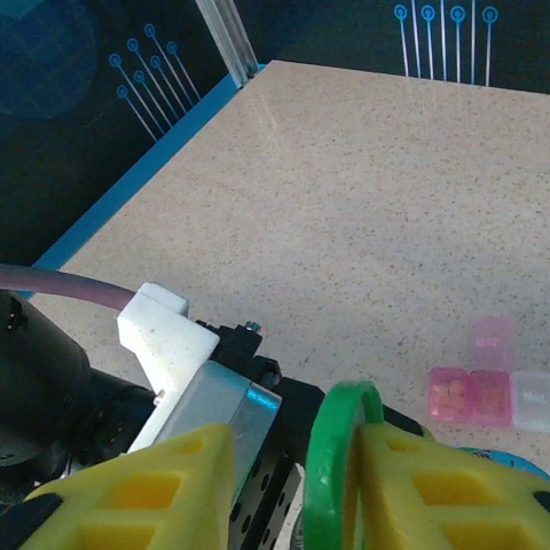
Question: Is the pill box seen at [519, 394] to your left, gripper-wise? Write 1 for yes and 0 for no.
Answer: 0

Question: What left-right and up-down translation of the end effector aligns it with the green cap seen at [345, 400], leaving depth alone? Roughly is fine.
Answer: Right: 0.01 m; up: 0.02 m.

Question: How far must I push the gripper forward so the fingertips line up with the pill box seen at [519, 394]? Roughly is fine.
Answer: 0.18 m.

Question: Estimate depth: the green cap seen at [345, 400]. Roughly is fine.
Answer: 0.08 m.

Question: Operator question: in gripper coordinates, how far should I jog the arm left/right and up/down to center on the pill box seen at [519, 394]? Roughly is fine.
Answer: Right: 0.16 m; down: 0.14 m.

